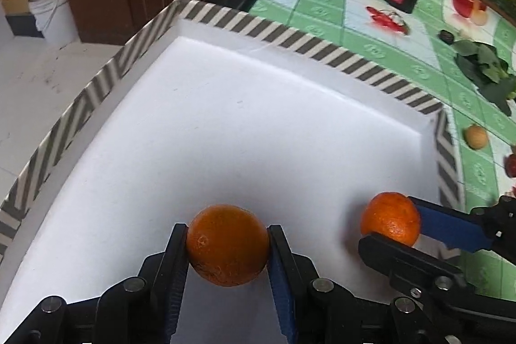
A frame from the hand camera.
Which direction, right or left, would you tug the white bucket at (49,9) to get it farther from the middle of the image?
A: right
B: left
B
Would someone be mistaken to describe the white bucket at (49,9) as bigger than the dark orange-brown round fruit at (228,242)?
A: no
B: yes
A
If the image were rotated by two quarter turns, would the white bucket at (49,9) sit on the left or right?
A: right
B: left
A
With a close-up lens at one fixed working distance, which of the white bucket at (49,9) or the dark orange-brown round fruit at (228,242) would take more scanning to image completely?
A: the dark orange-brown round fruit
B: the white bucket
B
